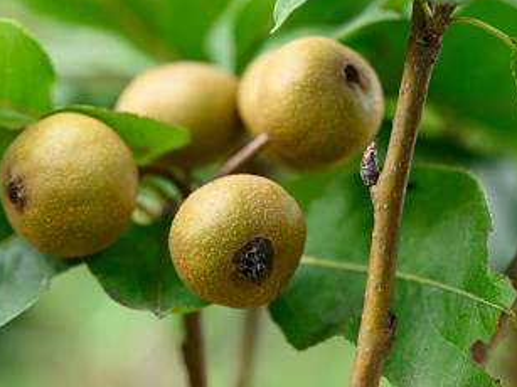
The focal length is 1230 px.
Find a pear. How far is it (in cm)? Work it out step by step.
Position in the image: (68, 185)
Opposite edges: (54, 115), (83, 254)
Apparent size = sqrt((83 - 54)**2 + (254 - 115)**2) = 142 px
Actual size ~ 3.6 cm
Depth = focal length * actual size / apparent size = 1230 * 3.6 / 142 = 31.2 cm
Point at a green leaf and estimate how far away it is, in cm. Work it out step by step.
Position in the image: (421, 286)
Opposite edges: (309, 233), (495, 325)
Apparent size = sqrt((495 - 309)**2 + (325 - 233)**2) = 208 px
Actual size ~ 5.3 cm
Depth = focal length * actual size / apparent size = 1230 * 5.3 / 208 = 31.3 cm
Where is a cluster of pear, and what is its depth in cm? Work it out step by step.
Position in the image: (221, 212)
Opposite edges: (9, 219), (383, 111)
Apparent size = sqrt((383 - 9)**2 + (219 - 111)**2) = 389 px
Actual size ~ 9.8 cm
Depth = focal length * actual size / apparent size = 1230 * 9.8 / 389 = 31.0 cm
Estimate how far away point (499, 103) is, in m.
0.409
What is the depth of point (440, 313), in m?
0.302
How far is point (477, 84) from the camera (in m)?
0.398
